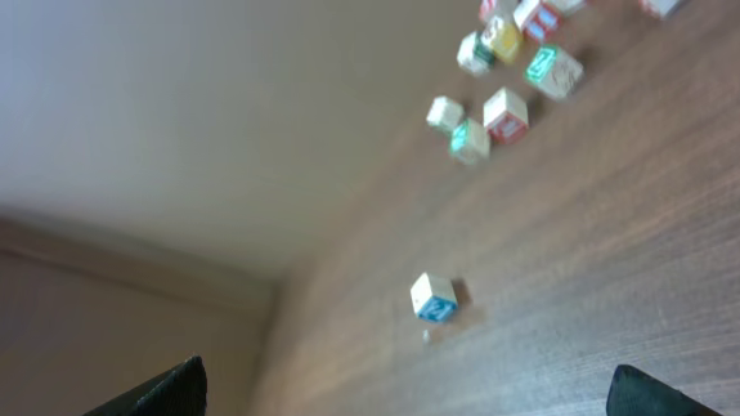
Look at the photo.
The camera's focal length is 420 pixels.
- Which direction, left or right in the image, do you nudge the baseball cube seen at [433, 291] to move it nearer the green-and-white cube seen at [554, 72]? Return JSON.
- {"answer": "right"}
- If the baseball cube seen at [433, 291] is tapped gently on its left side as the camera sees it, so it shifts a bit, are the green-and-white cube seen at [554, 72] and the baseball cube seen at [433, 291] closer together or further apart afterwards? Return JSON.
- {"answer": "closer together"}
